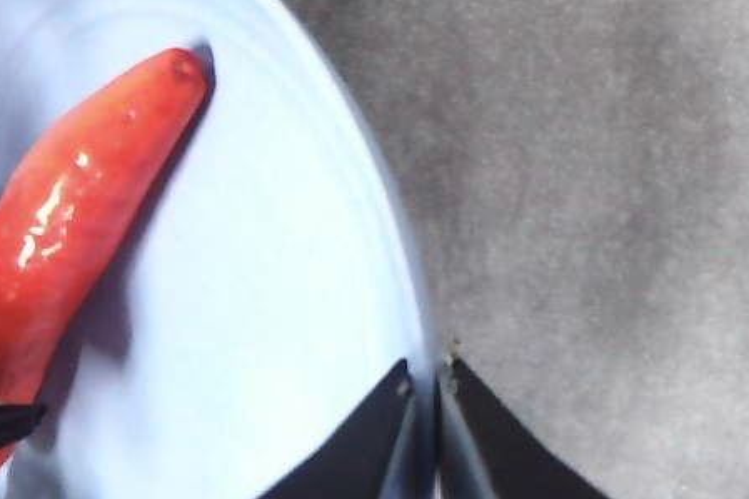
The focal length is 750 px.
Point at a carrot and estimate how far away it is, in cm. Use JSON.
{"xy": [67, 219], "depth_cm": 18.0}
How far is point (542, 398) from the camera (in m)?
0.24
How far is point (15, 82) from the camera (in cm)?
19.4
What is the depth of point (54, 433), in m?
0.21
